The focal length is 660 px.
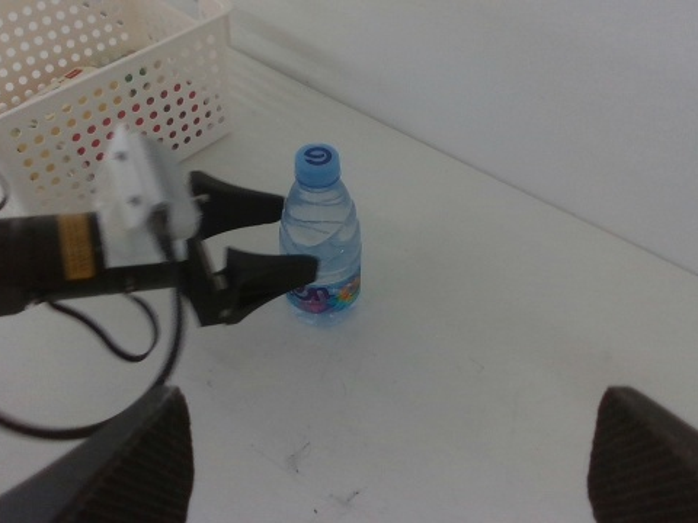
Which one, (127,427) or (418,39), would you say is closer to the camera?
(127,427)

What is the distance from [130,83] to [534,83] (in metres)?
0.36

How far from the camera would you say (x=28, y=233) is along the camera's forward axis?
38.3 centimetres

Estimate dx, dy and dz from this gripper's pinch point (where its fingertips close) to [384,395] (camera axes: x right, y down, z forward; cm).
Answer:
(2.1, 7.3, 39.7)

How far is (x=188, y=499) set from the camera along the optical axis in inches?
4.64

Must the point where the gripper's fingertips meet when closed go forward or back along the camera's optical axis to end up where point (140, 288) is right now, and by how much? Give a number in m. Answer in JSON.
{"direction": "forward", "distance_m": 0.296}

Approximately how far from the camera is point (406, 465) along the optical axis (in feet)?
1.56

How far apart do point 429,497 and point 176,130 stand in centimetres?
42.6

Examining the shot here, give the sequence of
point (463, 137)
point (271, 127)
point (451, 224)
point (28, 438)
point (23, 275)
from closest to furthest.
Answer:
point (23, 275) < point (28, 438) < point (451, 224) < point (463, 137) < point (271, 127)

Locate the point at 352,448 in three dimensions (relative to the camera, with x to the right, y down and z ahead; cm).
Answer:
(0.3, 13.8, 48.4)

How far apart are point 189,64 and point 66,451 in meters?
0.36

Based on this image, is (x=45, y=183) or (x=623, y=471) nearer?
(x=623, y=471)

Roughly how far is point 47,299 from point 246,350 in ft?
0.59

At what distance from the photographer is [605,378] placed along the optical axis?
53.4 centimetres

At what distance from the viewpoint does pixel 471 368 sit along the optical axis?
21.08 inches

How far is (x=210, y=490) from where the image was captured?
459 millimetres

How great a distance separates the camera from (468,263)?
614 mm

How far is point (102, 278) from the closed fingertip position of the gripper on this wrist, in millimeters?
324

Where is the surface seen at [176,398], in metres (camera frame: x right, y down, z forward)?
(-0.029, 0.023, 0.111)

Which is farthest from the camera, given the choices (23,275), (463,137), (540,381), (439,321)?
(463,137)

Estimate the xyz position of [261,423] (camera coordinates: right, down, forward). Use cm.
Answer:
(-6.6, 12.2, 49.5)

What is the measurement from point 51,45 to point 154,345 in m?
0.36

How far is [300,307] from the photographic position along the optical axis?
54.6 cm

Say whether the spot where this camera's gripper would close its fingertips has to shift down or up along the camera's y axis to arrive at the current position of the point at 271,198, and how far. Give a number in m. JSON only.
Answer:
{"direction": "up", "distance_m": 0.082}

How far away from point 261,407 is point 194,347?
0.08 m

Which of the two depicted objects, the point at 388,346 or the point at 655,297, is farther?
the point at 655,297

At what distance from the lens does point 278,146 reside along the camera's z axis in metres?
0.72
